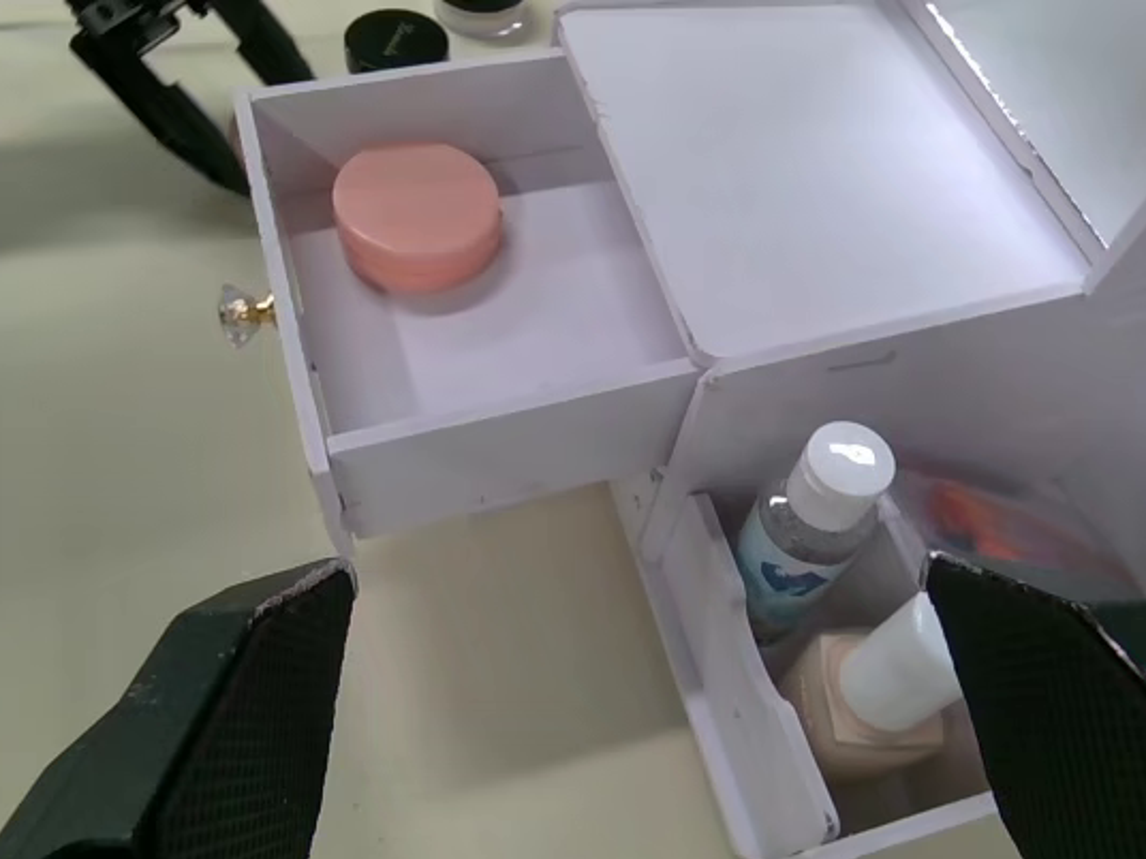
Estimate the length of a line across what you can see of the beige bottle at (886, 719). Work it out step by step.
Actual span ≈ 3.8 cm
Edge pixels: (850, 634), (906, 766)
Span in pixels = √((906 − 850)² + (766 − 634)²) = 143 px
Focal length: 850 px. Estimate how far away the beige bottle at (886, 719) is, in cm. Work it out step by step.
Distance = focal length × actual span ÷ span in pixels = 850 × 3.8 ÷ 143 = 22.6 cm
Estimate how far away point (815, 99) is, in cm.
27.5
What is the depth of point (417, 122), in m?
0.288
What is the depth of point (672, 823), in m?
0.273
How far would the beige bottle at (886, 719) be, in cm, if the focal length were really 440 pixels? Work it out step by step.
Distance = focal length × actual span ÷ span in pixels = 440 × 3.8 ÷ 143 = 11.7 cm
